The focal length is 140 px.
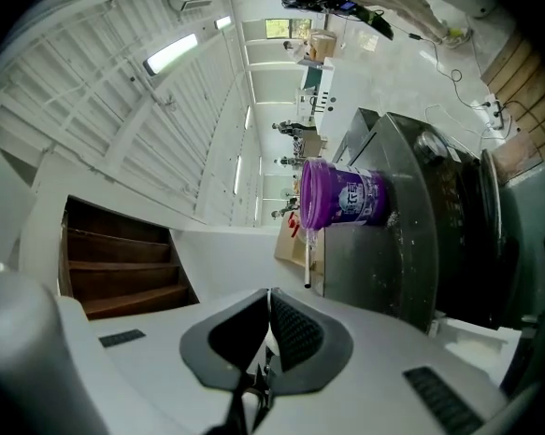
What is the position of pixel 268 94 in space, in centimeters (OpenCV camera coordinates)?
(-12.0, -439.0, 413.6)

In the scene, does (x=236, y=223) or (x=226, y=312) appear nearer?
(x=226, y=312)

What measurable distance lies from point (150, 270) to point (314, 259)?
4.680ft

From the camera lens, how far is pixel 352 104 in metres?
1.940

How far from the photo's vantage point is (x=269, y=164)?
5279mm

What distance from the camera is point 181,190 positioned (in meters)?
1.980

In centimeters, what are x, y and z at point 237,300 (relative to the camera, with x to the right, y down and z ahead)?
(-2.3, 5.5, 8.4)

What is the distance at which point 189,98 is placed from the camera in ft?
5.800

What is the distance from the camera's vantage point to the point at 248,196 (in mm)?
4981

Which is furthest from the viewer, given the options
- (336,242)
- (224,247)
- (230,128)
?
(230,128)

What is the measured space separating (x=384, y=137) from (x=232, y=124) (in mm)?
4463

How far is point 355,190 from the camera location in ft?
0.801

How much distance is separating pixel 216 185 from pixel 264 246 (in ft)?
7.311

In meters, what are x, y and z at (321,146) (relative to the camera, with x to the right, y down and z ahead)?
(1.473, -2.170, 3.920)

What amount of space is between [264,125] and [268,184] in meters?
2.322

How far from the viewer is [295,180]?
17.670ft

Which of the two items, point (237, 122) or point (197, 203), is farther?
point (237, 122)

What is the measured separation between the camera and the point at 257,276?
58.84 inches

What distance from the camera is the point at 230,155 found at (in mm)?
3846

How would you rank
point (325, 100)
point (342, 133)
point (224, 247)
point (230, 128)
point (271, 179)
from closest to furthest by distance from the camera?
point (224, 247) < point (325, 100) < point (342, 133) < point (230, 128) < point (271, 179)

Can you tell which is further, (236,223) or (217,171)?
(236,223)

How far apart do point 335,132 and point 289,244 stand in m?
2.718

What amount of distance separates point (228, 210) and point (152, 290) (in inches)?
121.29
